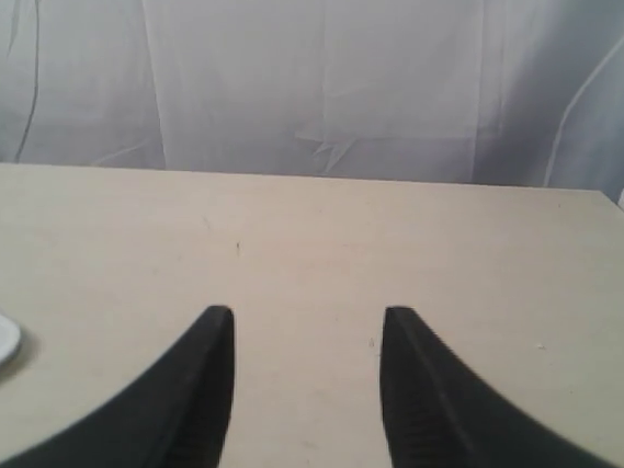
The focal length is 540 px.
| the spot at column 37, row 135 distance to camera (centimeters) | 82.9 |
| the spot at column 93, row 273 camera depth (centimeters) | 48.5 |
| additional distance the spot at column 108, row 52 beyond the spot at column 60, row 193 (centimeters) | 12.5 |
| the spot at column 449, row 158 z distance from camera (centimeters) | 78.9 |
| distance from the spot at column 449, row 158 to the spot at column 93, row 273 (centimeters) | 51.9 |
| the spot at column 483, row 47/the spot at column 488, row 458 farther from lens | spot at column 483, row 47 |
